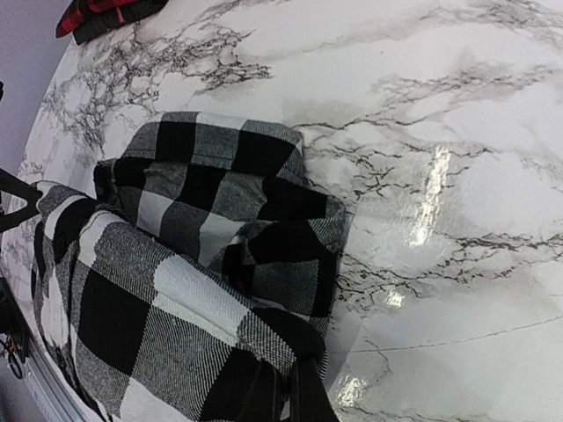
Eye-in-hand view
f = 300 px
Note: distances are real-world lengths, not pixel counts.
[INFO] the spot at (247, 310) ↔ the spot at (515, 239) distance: 134 mm
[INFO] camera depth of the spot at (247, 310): 97 mm
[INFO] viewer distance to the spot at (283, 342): 84 mm
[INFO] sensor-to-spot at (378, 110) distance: 164 mm
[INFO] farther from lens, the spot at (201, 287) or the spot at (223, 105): The spot at (223, 105)
